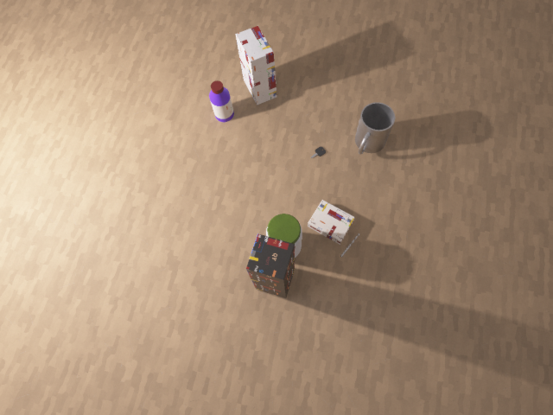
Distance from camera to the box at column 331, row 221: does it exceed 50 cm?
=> Yep
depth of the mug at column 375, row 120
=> Roughly 103.3 cm
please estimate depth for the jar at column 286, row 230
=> Roughly 84.4 cm
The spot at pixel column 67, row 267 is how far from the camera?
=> Roughly 96.0 cm
